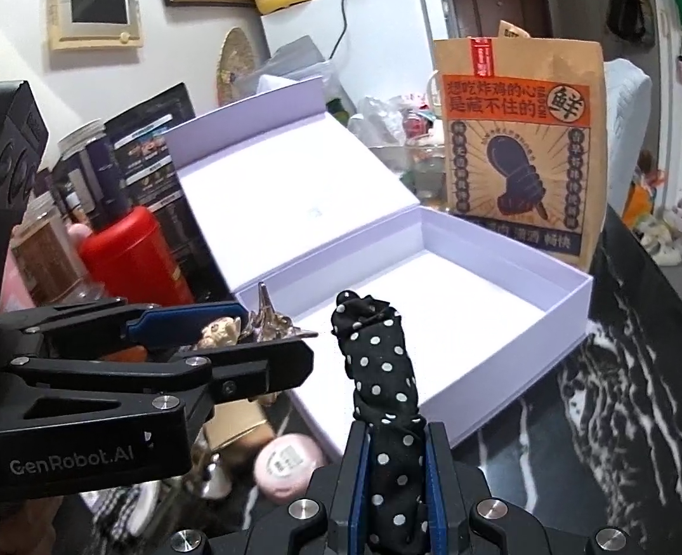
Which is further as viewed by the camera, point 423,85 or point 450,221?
point 423,85

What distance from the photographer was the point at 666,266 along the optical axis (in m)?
1.29

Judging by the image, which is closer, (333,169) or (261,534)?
(261,534)

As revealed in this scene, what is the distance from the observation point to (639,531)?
0.13 metres

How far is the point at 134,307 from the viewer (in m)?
0.17

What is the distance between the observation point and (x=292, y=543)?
6.1 cm

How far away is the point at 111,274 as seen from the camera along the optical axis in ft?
1.19

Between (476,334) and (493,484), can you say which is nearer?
(493,484)

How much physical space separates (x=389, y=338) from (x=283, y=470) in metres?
0.14

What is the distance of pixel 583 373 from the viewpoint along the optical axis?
23.7 cm

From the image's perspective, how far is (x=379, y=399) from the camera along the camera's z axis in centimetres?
11.1

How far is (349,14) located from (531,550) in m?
1.13

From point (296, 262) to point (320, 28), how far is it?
86.9 cm

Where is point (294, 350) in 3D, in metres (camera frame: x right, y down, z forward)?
(-0.018, 0.027, 0.146)

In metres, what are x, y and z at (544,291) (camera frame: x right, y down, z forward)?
(0.166, 0.009, 0.291)

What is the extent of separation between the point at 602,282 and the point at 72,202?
0.62m

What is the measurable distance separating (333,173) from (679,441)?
413mm

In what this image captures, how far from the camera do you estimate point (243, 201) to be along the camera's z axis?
1.351 feet

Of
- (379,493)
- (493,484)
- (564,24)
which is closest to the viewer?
(379,493)

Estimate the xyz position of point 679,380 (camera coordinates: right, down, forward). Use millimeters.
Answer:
(244, 67, 197)

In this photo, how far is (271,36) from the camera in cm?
95.6

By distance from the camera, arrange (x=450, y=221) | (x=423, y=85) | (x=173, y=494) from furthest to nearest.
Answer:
1. (x=423, y=85)
2. (x=450, y=221)
3. (x=173, y=494)

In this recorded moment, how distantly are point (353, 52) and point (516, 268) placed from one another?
0.88 meters
